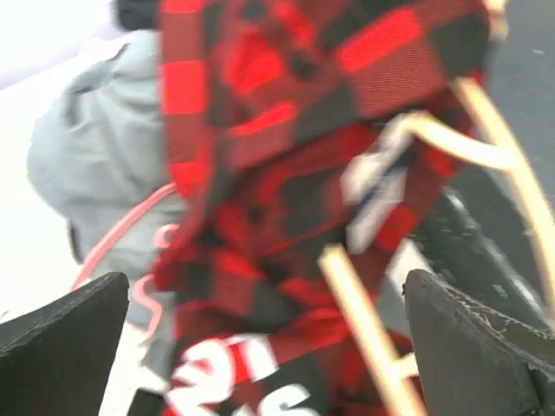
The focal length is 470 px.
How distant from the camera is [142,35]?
405 millimetres

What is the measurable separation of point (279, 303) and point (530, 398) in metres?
0.20

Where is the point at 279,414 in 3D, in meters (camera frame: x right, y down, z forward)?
(0.001, 0.116, 0.261)

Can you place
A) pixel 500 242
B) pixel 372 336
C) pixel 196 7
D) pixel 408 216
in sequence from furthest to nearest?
pixel 500 242
pixel 196 7
pixel 408 216
pixel 372 336

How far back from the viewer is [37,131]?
39.2 cm

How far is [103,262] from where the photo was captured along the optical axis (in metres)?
0.44

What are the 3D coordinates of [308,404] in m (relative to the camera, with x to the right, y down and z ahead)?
(0.017, 0.108, 0.254)

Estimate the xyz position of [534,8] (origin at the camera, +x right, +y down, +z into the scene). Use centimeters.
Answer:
(33.0, -25.6, 57.9)

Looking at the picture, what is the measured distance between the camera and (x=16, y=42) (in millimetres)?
631

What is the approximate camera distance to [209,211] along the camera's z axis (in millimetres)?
270

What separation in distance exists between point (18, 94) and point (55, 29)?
0.340ft

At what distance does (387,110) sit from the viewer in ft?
0.67

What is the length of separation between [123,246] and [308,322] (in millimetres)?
239

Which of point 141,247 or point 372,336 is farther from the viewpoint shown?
point 141,247

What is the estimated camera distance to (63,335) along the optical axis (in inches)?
4.20

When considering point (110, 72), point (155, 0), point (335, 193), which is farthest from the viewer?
point (155, 0)

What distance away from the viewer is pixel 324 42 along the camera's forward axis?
0.890ft

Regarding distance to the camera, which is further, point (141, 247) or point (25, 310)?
point (25, 310)

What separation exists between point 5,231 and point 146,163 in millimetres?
265

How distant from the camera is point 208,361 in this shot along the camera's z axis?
283 millimetres

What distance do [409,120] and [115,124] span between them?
0.840 ft

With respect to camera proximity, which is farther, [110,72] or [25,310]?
[25,310]

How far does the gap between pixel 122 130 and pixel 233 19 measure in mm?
140
